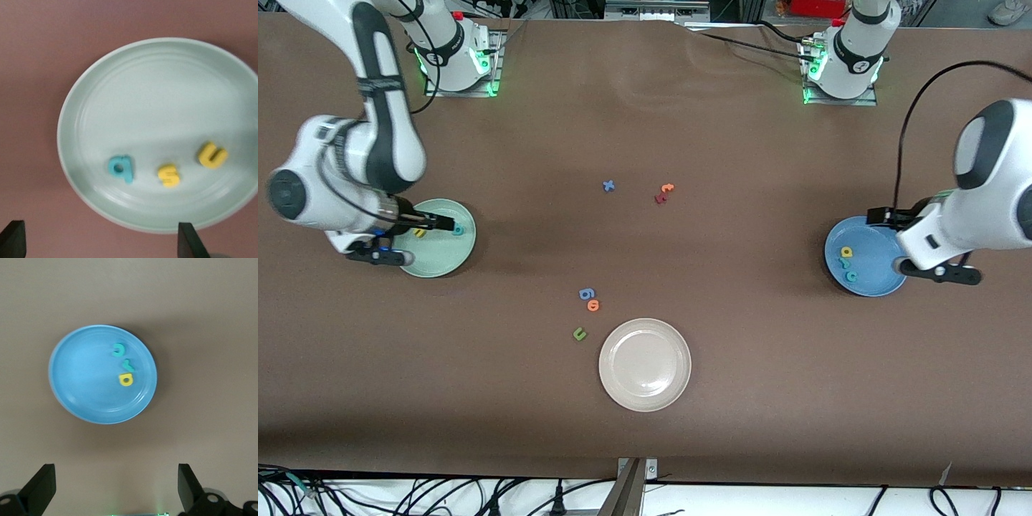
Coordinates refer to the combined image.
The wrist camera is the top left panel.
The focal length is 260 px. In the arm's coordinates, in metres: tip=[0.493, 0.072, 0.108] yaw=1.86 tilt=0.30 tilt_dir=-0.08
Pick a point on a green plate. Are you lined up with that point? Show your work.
Green plate: pixel (167, 91)
Where the gripper would land: (121, 148)
Error right in the picture ≈ 0.042 m
Error up in the picture ≈ 0.061 m
Picture right, in the arm's axes = (cos(yaw), sin(yaw)) = (cos(1.86), sin(1.86)) = (-0.285, 0.958)
Picture up, in the arm's axes = (-sin(yaw), cos(yaw)) = (-0.958, -0.285)
Move = error right * picture right + error up * picture up = 0.042 * (-0.285, 0.958) + 0.061 * (-0.958, -0.285) = (-0.070, 0.023) m
Goal = tip + move = (0.493, 0.072) + (-0.070, 0.023) = (0.423, 0.095) m
Length of the move = sqrt((-0.070)^2 + 0.023^2) = 0.074 m
Lined up (within 0.02 m)? 0.074 >= 0.02, so no
